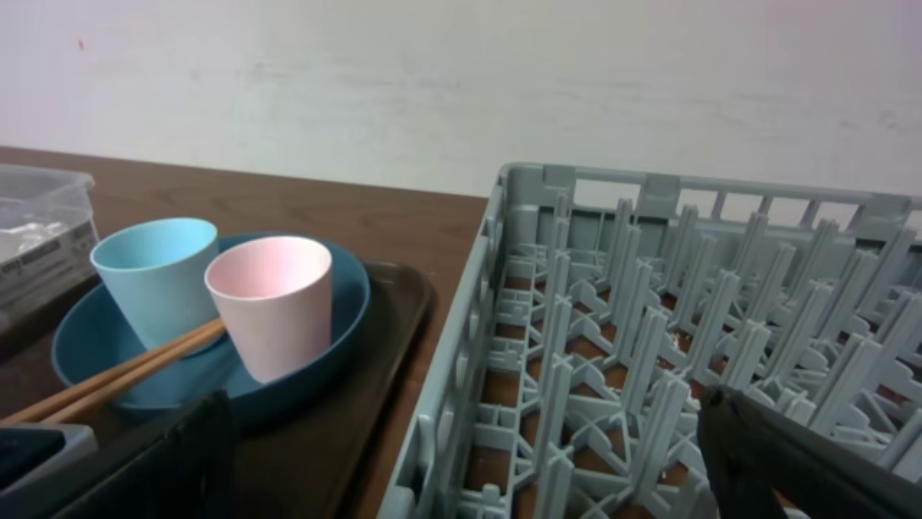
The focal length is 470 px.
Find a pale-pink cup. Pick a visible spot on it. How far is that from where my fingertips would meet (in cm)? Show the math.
Where the fingertips would meet: pixel (455, 429), depth ≈ 9.5 cm
Pale-pink cup: pixel (270, 276), depth ≈ 32.4 cm
Ahead = object depth - fingertip depth = 32.4 - 9.5 = 22.9 cm
Right of the fingertips ≈ -12.9 cm
Down from the fingertips ≈ -2.2 cm
Straight-line distance = √(ahead² + right² + down²) = √(22.9² + (-12.9)² + (-2.2)²) = 26.4 cm
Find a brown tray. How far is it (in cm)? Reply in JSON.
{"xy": [298, 459], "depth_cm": 27.8}
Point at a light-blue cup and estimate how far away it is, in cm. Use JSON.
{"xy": [154, 309], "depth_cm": 30.2}
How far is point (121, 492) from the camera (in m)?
0.065
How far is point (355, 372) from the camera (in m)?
0.342
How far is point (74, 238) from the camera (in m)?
0.388
